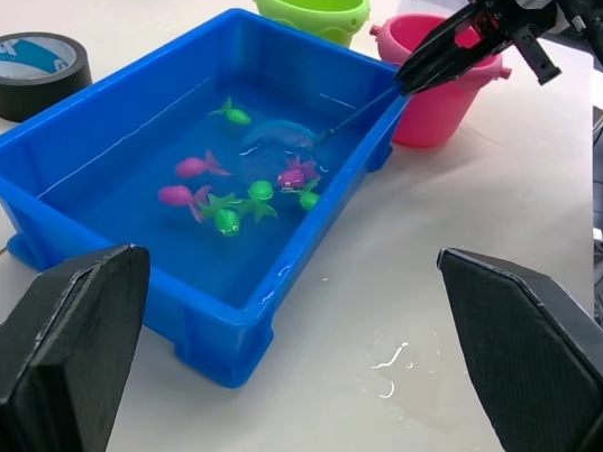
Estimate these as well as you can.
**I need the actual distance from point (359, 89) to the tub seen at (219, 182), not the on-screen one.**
15.6 cm

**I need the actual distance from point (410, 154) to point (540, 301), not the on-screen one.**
38.8 cm

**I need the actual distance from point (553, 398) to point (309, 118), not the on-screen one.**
37.9 cm

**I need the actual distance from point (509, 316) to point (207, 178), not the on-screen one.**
28.7 cm

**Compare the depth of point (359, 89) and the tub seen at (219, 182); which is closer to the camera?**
The tub seen at (219, 182)

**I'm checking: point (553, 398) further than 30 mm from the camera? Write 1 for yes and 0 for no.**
1

